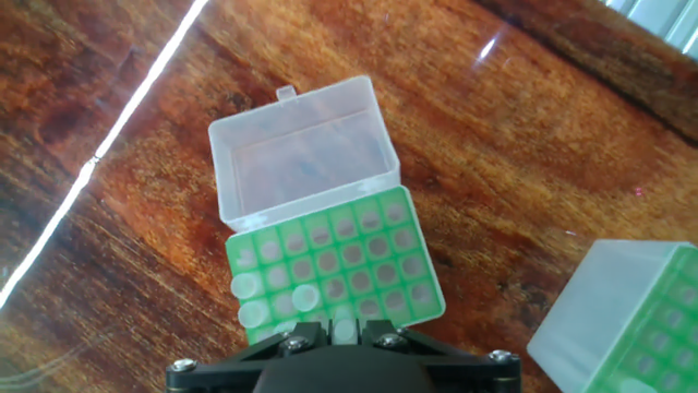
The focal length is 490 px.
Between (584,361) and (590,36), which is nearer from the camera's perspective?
(584,361)

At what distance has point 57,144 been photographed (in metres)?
0.46

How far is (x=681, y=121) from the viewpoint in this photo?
43.8cm

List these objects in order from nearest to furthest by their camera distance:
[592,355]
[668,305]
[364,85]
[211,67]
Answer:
[668,305]
[592,355]
[364,85]
[211,67]

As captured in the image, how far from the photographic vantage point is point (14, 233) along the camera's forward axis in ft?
1.50

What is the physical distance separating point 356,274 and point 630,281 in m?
0.19

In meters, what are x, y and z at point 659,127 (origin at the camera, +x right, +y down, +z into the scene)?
(0.272, -0.057, 0.439)

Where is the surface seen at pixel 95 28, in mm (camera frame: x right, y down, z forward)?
(-239, -152, 460)

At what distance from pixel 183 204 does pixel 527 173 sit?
0.31 m

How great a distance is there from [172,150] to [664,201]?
443 millimetres

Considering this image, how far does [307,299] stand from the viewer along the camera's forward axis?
12.10 inches

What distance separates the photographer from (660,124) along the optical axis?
439mm

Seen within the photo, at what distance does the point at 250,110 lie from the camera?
1.398ft

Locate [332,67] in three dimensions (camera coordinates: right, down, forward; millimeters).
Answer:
(-18, -114, 451)

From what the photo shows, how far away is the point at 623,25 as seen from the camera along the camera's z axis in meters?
0.44

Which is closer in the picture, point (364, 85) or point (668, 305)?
point (668, 305)

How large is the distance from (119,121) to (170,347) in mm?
212

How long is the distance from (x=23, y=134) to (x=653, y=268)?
531 mm

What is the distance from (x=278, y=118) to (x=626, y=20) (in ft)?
1.06

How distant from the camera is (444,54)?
447mm

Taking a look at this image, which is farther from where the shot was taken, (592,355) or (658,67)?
(658,67)

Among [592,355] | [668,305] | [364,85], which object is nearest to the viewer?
[668,305]

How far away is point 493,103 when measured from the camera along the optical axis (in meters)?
0.45
